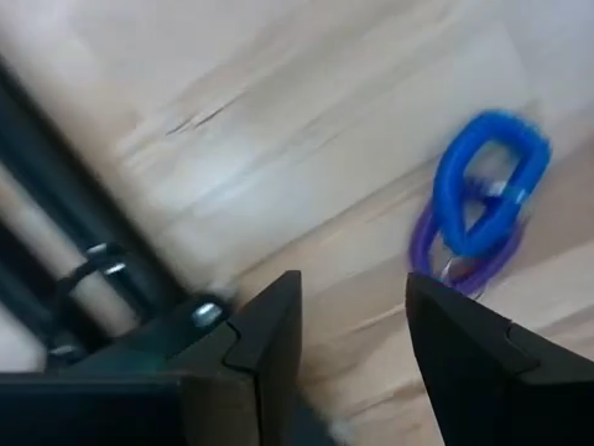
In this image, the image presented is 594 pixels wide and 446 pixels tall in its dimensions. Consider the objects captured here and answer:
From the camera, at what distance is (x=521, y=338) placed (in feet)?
0.217

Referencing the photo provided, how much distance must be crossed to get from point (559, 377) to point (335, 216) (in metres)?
0.126

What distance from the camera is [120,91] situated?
0.168 meters

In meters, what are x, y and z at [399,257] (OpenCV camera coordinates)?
(0.046, 0.015, 0.179)

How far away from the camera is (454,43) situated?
0.146 m

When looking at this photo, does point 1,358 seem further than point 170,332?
Yes

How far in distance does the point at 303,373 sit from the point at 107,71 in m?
0.168

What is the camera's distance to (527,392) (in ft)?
0.173

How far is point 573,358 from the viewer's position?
6.0cm

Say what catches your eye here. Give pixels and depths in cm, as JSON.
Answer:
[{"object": "black frame rail", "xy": [10, 258], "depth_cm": 18.7}]

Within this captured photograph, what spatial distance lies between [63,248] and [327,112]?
0.455 feet

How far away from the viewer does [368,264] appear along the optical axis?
0.597 ft

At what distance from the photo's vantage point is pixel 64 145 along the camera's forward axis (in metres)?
0.175

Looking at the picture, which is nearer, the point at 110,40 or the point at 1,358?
the point at 110,40

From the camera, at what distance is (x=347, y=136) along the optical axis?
0.163 meters

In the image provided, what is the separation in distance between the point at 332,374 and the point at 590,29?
0.186 m

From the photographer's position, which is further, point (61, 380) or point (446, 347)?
point (446, 347)

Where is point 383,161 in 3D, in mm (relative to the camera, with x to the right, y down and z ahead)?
(36, -25, 165)
